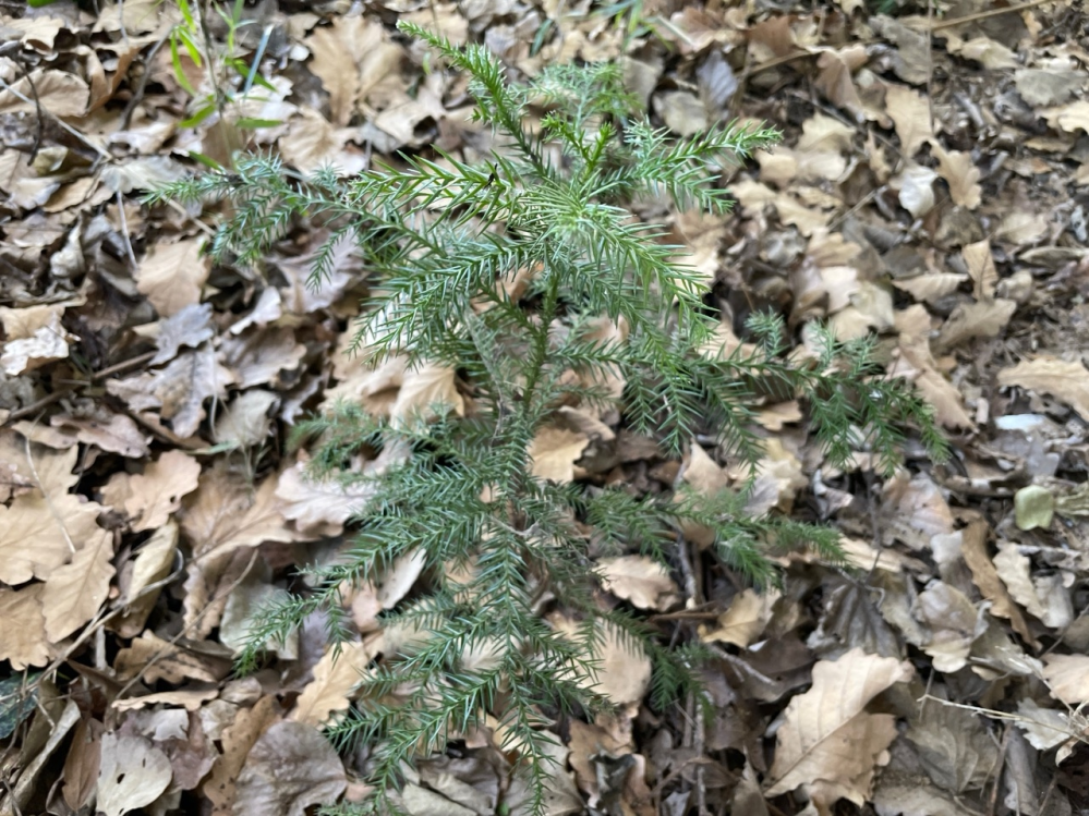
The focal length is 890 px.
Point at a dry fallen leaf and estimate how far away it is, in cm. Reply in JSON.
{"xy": [836, 729], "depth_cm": 50.0}
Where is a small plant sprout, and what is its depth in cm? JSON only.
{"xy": [518, 362], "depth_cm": 44.0}
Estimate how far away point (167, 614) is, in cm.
53.7
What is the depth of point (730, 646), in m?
0.540
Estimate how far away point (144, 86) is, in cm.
69.0
